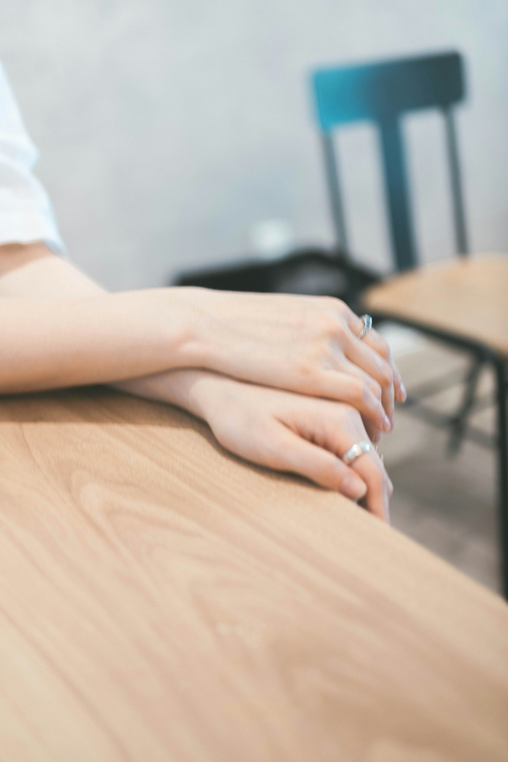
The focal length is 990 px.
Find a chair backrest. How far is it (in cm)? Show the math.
Pixel: (386, 112)
Endpoints: (385, 62), (406, 269)
Size in pixels = sqrt((406 - 385)^2 + (269 - 62)^2) = 208 px
Physical size: about 40.0 cm
Distance from the camera = focal length * physical size / size in pixels = 990 * 40.0 / 208 = 190.4 cm
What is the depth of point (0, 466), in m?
0.815
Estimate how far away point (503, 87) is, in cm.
271.9
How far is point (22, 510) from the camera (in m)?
0.775
